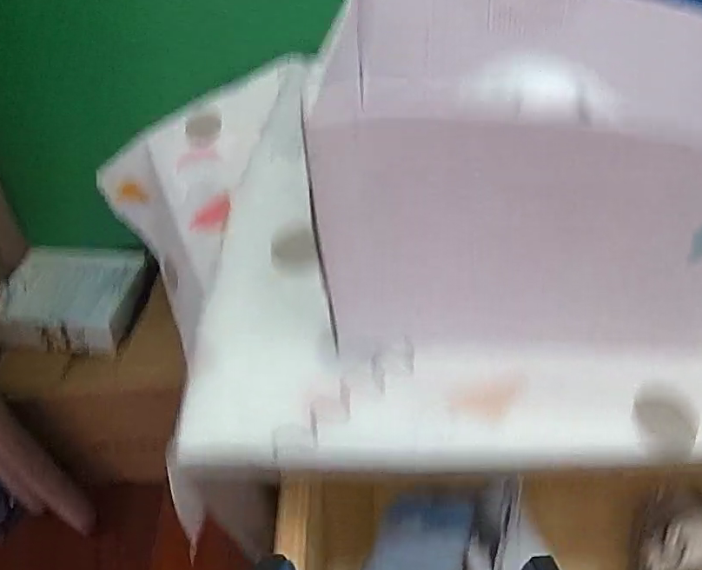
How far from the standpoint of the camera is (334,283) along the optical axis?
0.669 feet

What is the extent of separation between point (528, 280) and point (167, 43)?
1.490 ft

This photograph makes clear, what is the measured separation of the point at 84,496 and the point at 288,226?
1.745 feet

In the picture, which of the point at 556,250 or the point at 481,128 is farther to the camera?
the point at 556,250

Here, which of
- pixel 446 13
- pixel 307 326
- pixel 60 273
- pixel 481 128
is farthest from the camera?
pixel 60 273

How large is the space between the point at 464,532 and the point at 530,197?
0.592ft

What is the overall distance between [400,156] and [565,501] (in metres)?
0.261

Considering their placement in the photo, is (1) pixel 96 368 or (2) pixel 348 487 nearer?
(2) pixel 348 487

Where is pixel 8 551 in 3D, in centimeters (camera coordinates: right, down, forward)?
(-54.4, 36.0, 62.2)

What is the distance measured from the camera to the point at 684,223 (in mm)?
165

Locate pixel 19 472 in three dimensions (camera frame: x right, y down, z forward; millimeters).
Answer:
(-384, 183, 497)

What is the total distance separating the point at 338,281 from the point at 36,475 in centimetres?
51.6

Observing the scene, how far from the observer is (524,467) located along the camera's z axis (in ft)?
0.618

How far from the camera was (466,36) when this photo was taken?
0.334 metres

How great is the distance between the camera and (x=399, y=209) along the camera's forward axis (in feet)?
0.582

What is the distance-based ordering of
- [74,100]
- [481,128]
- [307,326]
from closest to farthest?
[481,128]
[307,326]
[74,100]

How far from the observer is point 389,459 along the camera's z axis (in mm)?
194

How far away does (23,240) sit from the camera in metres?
0.618

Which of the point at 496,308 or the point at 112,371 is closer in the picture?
the point at 496,308

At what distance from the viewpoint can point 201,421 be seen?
21.4cm

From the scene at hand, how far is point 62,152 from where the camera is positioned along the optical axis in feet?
1.801

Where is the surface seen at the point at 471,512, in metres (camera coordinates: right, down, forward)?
(0.065, 0.121, 0.264)

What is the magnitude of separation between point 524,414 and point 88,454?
61.5cm
